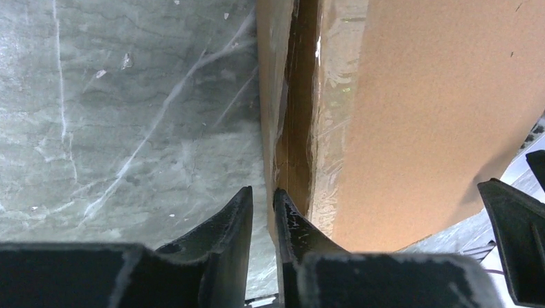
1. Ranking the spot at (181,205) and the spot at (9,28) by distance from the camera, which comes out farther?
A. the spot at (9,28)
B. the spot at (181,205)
B
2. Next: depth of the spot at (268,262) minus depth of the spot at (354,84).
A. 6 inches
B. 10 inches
A
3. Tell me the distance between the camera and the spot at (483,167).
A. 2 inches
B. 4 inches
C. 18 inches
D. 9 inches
D
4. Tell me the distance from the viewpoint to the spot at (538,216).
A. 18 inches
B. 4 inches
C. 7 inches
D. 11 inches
C
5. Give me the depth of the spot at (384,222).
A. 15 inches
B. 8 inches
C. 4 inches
B
